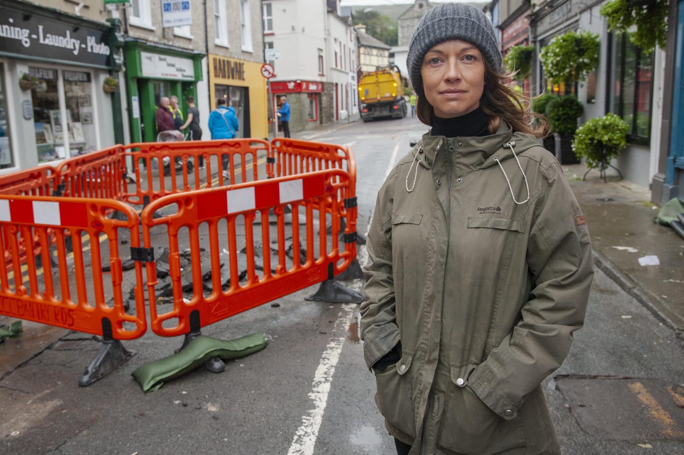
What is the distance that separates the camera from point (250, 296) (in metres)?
5.07

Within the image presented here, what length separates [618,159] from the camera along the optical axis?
13.0 meters

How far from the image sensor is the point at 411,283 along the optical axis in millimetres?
1900

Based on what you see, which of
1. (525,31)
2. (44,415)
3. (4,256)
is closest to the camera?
(44,415)

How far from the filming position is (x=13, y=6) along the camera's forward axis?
11.8 meters

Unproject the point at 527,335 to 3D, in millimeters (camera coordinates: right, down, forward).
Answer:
(508, 295, 1728)

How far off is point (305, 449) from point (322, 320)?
83.7 inches

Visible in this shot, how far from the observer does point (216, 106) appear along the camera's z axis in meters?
23.4

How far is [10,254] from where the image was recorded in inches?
205

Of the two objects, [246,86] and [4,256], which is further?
[246,86]

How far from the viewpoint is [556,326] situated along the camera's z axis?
5.66 ft

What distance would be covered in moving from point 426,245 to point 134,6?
18.1 m

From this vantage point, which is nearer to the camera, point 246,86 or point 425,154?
point 425,154

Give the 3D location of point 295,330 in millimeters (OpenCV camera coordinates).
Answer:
(-392, 870, 5239)

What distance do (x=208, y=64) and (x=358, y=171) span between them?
10321 mm

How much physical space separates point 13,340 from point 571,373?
4.35 metres

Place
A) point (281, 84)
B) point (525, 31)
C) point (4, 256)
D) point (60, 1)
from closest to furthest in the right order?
point (4, 256)
point (60, 1)
point (525, 31)
point (281, 84)

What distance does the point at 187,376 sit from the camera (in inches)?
170

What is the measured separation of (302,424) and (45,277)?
244 centimetres

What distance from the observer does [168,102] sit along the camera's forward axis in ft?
57.1

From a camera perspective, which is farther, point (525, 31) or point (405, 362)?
point (525, 31)

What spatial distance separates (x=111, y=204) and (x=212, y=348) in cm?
124

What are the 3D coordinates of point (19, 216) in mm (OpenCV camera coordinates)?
(-2504, -83, 4714)
